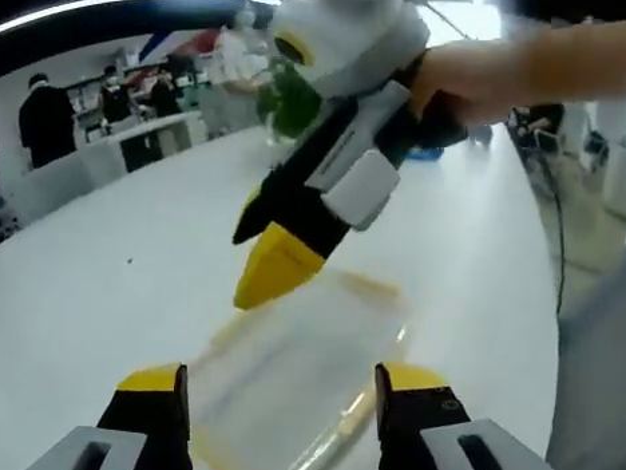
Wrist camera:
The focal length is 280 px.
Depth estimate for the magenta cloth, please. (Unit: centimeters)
Not in the image
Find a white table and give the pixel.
column 86, row 287
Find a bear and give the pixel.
No bear in this image
